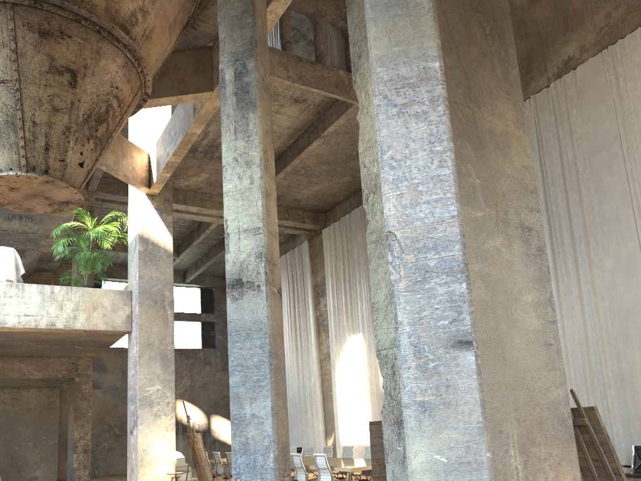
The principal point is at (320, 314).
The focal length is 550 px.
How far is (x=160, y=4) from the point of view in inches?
197

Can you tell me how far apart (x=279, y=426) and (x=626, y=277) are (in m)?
9.40

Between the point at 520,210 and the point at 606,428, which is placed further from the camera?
the point at 606,428

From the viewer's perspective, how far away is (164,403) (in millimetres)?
9046

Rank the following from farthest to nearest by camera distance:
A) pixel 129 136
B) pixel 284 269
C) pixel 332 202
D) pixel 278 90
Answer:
pixel 284 269, pixel 332 202, pixel 278 90, pixel 129 136

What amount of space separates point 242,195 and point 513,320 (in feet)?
6.88

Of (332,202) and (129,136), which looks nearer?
(129,136)

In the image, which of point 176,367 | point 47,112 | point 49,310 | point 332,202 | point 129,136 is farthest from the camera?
point 176,367

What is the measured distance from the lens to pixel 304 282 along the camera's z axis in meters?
21.7

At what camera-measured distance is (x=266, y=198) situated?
13.3 ft

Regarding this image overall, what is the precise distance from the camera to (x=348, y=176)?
1783 cm

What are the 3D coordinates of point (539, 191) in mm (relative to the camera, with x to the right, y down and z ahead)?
(4944, -2777, 12432)

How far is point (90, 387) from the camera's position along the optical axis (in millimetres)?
15298

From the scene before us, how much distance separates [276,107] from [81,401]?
9432 mm

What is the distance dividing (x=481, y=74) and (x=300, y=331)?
18.1 metres

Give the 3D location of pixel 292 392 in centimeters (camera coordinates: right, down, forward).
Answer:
(-114, 310, 2200)

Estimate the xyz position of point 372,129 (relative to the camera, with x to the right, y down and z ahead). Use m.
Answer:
(0.36, -1.29, 3.82)

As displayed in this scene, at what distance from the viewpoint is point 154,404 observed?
353 inches

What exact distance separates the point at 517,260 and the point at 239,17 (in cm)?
287

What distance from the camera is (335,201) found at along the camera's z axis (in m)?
19.8

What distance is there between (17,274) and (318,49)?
8.04m

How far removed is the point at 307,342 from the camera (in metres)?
21.2

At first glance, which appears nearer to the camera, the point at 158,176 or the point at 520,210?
the point at 520,210
